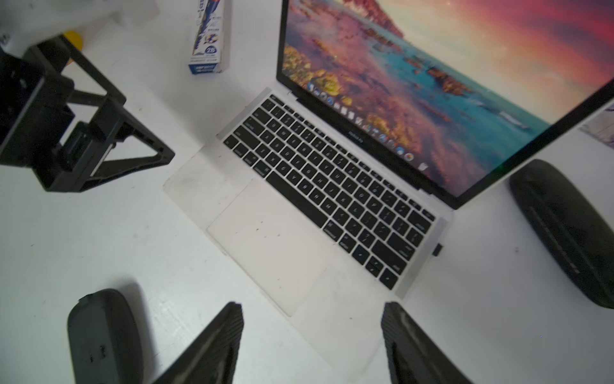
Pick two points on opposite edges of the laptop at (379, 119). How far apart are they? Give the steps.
True span ≈ 30.5 cm
Edges: (280, 29), (468, 201)
Span in pixels = √((468 - 280)² + (201 - 29)²) = 255 px
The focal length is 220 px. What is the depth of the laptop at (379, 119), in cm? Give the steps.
Distance from the camera = focal length · true span / span in pixels = 220 · 30.5 / 255 = 26.3 cm
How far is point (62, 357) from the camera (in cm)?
22.7
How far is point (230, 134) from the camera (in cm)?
30.4
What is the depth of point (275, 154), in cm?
29.2
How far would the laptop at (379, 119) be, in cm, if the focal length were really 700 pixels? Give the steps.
Distance from the camera = focal length · true span / span in pixels = 700 · 30.5 / 255 = 83.7 cm
